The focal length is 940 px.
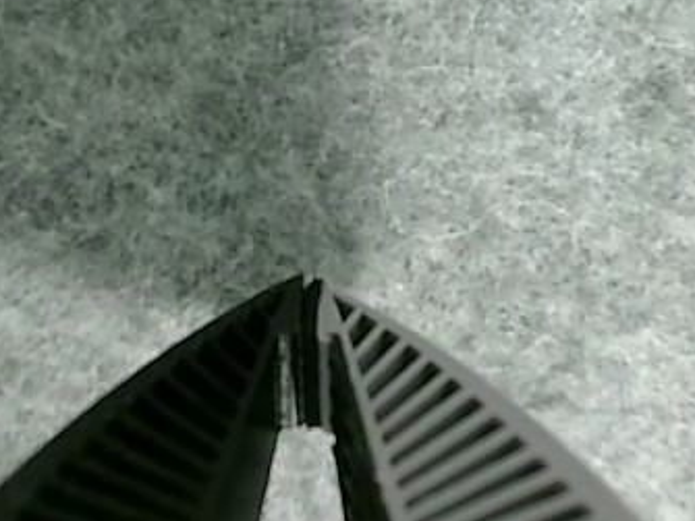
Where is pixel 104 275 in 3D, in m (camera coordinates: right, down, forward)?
(-0.033, 0.002, 0.130)

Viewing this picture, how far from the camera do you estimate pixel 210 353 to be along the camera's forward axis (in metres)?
0.11

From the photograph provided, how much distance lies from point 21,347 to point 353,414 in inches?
2.04

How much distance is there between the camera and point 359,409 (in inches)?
4.03

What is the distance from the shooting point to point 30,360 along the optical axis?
13.1cm

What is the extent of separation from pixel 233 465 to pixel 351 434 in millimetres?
14

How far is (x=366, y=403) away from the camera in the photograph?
0.10m

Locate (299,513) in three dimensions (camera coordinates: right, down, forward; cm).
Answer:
(-0.7, 3.5, 13.7)

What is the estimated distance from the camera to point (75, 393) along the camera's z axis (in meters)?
0.13

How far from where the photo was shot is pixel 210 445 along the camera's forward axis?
100 millimetres

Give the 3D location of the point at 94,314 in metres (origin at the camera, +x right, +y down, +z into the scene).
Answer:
(-0.035, 0.007, 0.131)

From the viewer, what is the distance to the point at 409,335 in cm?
11.1

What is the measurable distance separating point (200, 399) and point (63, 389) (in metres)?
0.04

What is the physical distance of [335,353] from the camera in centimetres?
11.3

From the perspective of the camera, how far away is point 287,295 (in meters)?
0.12
